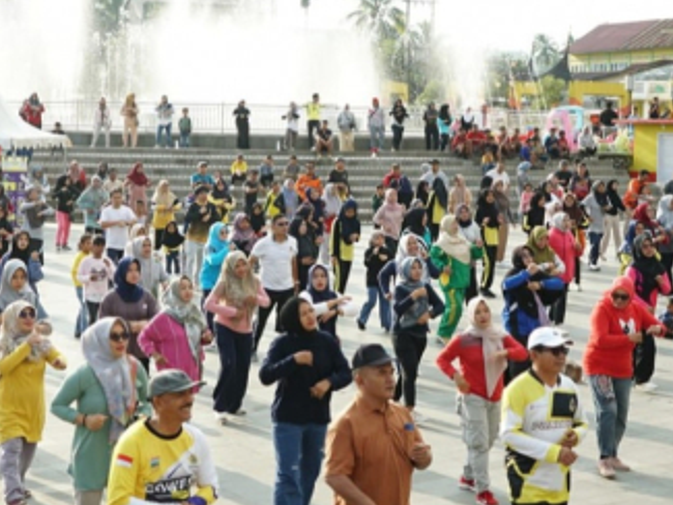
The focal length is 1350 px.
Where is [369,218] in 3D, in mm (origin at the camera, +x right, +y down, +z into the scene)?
(799, -825, 32560)

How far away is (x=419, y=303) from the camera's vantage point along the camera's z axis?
35.4ft

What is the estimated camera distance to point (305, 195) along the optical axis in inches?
827

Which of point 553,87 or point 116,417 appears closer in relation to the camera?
point 116,417

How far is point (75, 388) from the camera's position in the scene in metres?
7.38

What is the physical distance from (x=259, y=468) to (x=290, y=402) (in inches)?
92.0

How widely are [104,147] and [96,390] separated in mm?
30014

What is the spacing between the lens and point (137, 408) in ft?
25.1

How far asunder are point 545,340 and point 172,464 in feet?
7.22

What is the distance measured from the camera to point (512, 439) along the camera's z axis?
6.72 metres

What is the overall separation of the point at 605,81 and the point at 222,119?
3857 cm

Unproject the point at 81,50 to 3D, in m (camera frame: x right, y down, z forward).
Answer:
(-13.96, -11.07, 73.53)

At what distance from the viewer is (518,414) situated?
22.3ft

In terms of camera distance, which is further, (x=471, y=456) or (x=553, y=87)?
(x=553, y=87)

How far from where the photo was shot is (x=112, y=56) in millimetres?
74313

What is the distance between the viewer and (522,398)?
681 cm

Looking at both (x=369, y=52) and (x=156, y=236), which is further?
(x=369, y=52)

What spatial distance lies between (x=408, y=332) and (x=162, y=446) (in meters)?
5.57

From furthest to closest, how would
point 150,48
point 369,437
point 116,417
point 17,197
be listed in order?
point 150,48
point 17,197
point 116,417
point 369,437

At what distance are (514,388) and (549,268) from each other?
4.53 m

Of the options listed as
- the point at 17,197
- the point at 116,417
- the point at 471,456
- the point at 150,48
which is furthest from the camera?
the point at 150,48

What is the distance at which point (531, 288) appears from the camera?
34.6 ft

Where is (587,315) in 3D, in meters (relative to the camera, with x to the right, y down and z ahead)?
(3.31, 0.84, 17.89)
